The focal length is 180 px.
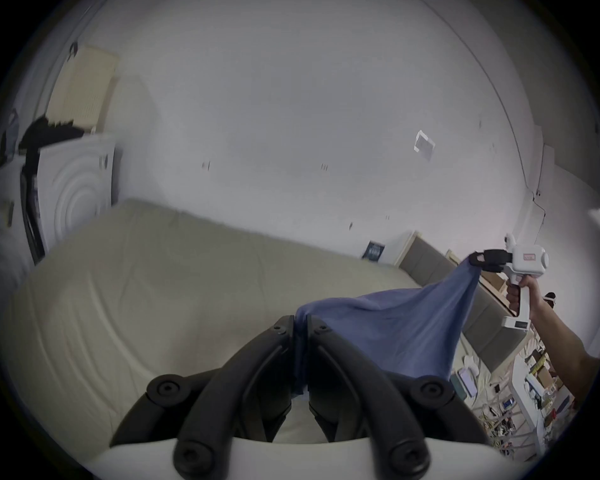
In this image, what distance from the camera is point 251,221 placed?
104.3 cm

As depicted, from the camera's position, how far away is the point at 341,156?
3.183 ft

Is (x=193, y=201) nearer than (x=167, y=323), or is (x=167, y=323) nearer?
(x=167, y=323)

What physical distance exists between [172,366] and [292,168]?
39.21 inches

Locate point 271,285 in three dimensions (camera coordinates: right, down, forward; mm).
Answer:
(-105, 168, 652)

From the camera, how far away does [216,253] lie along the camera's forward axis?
2.274 ft

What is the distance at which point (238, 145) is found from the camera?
843 mm

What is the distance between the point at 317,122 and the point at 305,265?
30.99 inches

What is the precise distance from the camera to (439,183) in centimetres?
117.3

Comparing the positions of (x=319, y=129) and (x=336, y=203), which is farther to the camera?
(x=336, y=203)

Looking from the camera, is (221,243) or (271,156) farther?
(271,156)

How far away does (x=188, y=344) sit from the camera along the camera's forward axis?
1.062 feet

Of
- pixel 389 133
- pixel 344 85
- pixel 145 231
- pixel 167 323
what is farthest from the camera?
pixel 389 133

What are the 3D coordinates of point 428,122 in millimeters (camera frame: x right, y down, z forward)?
(963, -884, 926)

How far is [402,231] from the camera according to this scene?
1.301 metres

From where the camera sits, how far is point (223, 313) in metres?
0.451

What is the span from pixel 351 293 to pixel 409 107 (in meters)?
1.277

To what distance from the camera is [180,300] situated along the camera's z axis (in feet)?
1.373

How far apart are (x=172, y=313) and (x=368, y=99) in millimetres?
1374

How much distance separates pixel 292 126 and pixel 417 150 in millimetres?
911

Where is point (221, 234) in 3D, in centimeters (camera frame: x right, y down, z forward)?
(-40.0, -3.0, 85.4)

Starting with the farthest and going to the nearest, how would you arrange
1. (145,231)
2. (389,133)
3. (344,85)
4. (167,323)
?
(389,133), (344,85), (145,231), (167,323)

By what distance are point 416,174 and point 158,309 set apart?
5.264ft
